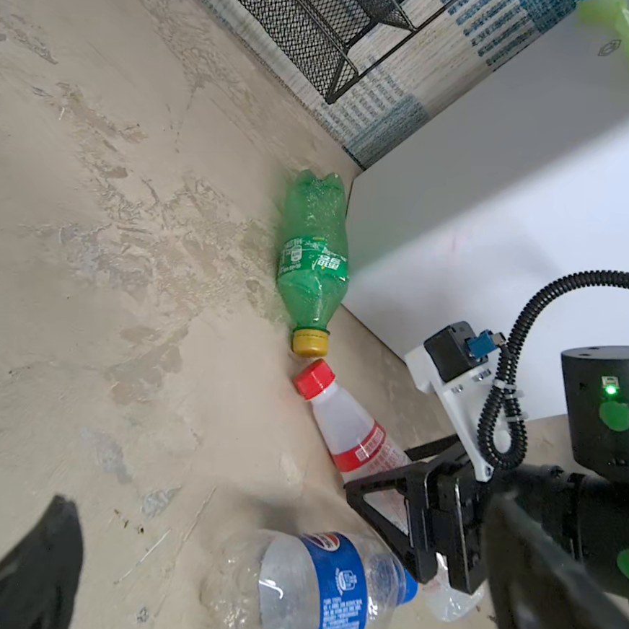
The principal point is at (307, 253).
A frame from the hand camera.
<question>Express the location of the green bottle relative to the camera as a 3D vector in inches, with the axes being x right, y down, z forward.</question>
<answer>1.0, 1.2, 16.3</answer>
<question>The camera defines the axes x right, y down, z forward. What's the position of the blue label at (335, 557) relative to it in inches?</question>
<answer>1.3, 7.1, 11.7</answer>
